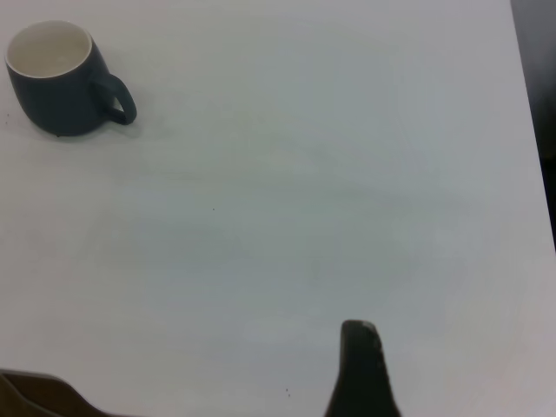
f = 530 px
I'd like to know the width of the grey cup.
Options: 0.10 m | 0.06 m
0.10 m
